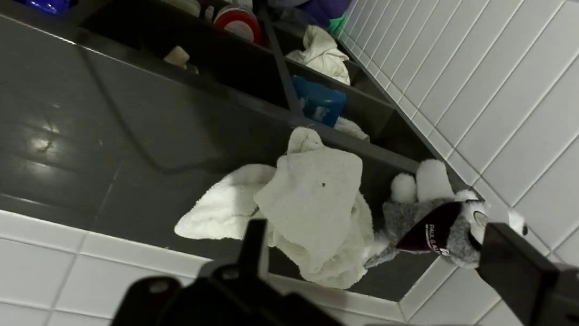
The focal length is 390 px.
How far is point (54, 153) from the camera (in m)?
0.39
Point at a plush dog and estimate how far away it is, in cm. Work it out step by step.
Pixel: (437, 219)
Edges: (384, 214), (518, 214)
Size in pixels = 518 − 384 = 134 px
True size ≈ 14.3 cm
Depth = focal length × true size ÷ size in pixels = 390 × 14.3 ÷ 134 = 41.6 cm
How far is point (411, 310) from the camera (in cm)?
59.1
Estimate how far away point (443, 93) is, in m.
0.66
